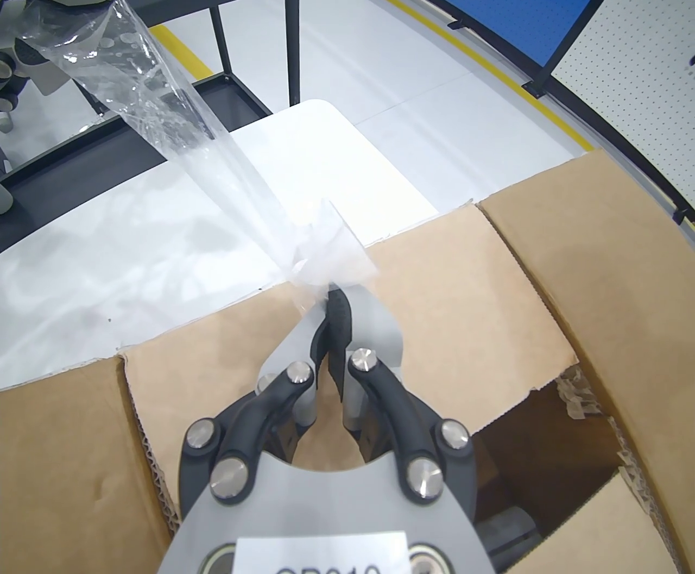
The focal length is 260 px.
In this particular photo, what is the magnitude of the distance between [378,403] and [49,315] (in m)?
0.398

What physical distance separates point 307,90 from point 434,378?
5.264 ft

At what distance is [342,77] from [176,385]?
5.719 feet

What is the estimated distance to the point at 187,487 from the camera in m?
0.061

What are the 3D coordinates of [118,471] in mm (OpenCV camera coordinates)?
(-93, 77, 111)

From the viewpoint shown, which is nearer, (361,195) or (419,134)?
(361,195)

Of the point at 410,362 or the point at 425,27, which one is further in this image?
the point at 425,27

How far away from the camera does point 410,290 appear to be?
6.21 inches

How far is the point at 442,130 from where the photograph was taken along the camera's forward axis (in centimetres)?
130.7

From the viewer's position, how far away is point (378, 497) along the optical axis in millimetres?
59

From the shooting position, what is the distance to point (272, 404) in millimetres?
74

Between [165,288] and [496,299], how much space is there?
33.4 centimetres

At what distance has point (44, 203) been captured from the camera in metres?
0.583

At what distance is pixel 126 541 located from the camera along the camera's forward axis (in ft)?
0.332

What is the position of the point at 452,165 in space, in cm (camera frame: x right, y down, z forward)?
(56.7, -61.1, 122.9)

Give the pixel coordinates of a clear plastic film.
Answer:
(217, 162)

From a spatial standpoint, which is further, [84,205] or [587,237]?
[84,205]

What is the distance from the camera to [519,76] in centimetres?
158.4
